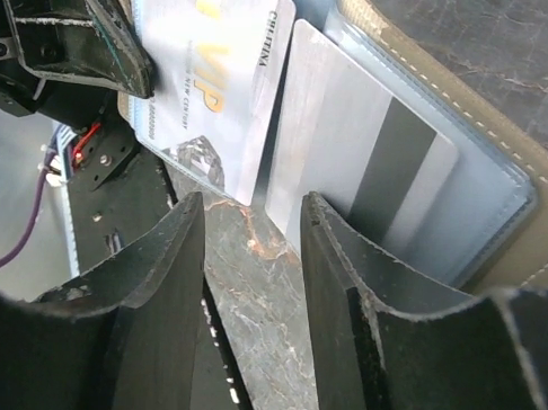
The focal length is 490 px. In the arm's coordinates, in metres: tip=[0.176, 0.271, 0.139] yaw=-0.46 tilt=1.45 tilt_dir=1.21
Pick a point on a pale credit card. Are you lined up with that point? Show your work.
Pale credit card: pixel (212, 19)
Where the gripper would land if lowered vertically: (278, 213)
Gap right in the picture ~ 0.012 m (measured parallel to the ground, though from here the point appears left of the landing spot)
Gap up in the picture ~ 0.041 m
Picture right, in the arm's axes = (cos(yaw), sin(yaw)) = (cos(-0.46), sin(-0.46)) = (0.896, -0.444)
Picture up, in the arm's axes = (-sin(yaw), cos(yaw)) = (0.444, 0.896)
Move = gap right * picture right + gap up * picture up = 0.012 * (0.896, -0.444) + 0.041 * (0.444, 0.896) = (0.029, 0.031) m
Target = tip + move = (0.176, 0.271) + (0.029, 0.031) = (0.205, 0.302) m
Distance to move = sqrt(0.029**2 + 0.031**2) = 0.042 m
Lined up (within 0.02 m)? 0.042 >= 0.02, so no
